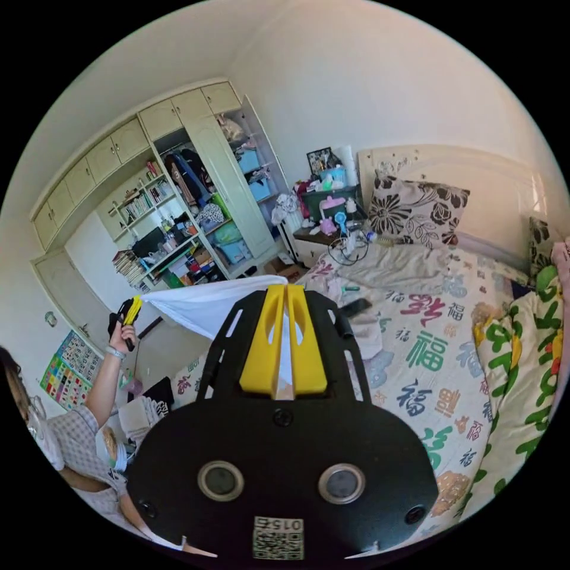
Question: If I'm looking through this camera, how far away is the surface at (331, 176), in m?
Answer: 1.154 meters

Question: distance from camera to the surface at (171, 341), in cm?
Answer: 190.5 centimeters

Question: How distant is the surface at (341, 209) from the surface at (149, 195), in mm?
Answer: 2361 millimeters

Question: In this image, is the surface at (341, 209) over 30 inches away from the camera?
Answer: yes

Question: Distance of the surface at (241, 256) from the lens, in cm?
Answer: 241.6 centimeters

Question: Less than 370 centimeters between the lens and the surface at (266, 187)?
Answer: yes

